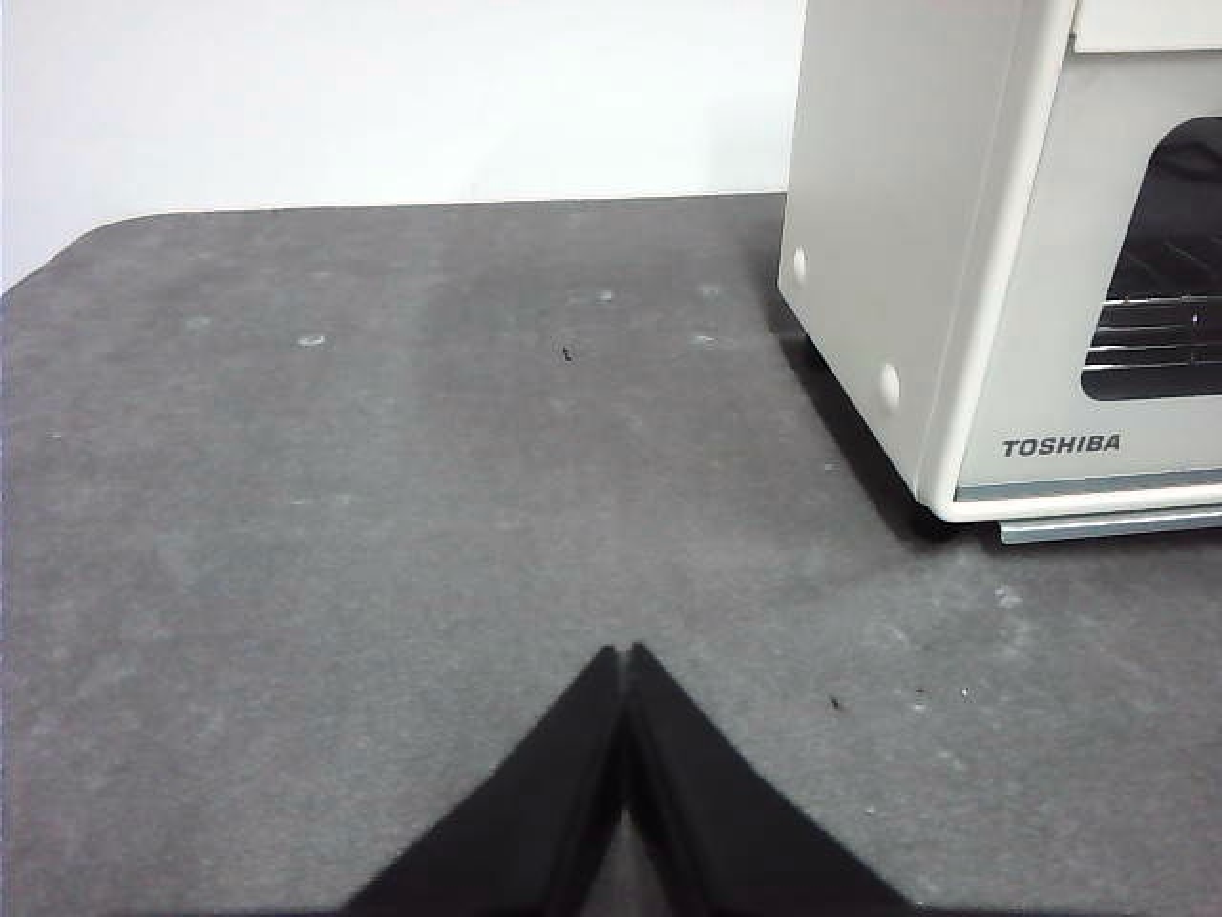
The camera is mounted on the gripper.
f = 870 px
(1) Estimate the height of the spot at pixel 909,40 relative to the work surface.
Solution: It's 6.7 inches up.
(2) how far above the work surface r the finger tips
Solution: I'd estimate 4.7 inches.
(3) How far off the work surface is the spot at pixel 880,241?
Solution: It's 4.0 inches up.
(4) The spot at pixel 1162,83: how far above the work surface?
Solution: Its height is 6.7 inches.
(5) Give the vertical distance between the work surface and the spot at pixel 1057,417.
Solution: Its height is 2.6 inches.
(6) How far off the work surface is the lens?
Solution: The camera is at 8.4 inches.
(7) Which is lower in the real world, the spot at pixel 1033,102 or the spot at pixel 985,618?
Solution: The spot at pixel 985,618 is lower.
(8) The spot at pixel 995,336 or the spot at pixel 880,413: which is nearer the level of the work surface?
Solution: It's the spot at pixel 880,413.
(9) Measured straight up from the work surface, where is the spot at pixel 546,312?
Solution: Its height is 0.0 inches.
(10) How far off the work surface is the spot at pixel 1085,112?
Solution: It's 6.4 inches up.
